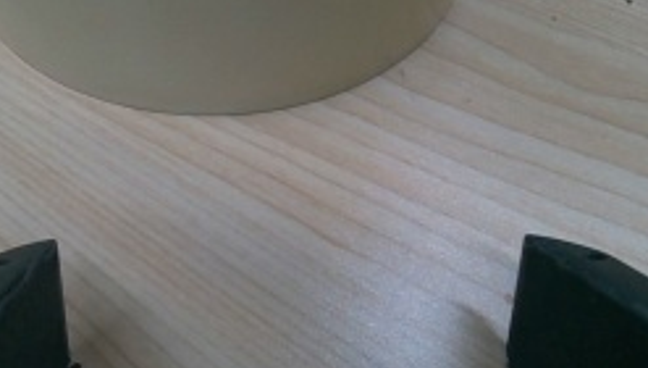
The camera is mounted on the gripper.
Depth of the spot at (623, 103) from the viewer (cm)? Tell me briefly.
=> The spot at (623, 103) is at a depth of 14.2 cm.
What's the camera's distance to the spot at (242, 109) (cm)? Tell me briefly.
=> In this image, the depth of the spot at (242, 109) is roughly 12.6 cm.
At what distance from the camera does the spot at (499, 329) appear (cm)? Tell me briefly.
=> The estimated depth of the spot at (499, 329) from the camera is 10.8 cm.
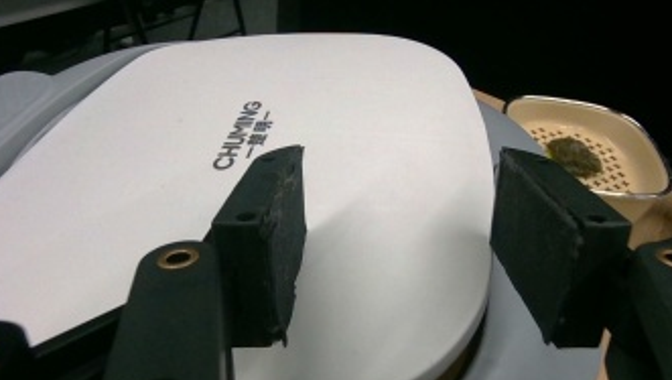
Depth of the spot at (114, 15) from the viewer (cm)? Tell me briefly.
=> The spot at (114, 15) is at a depth of 188.2 cm.
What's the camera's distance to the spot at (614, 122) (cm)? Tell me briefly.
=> In this image, the depth of the spot at (614, 122) is roughly 41.5 cm.
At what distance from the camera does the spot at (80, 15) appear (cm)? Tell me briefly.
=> The estimated depth of the spot at (80, 15) from the camera is 179.0 cm.
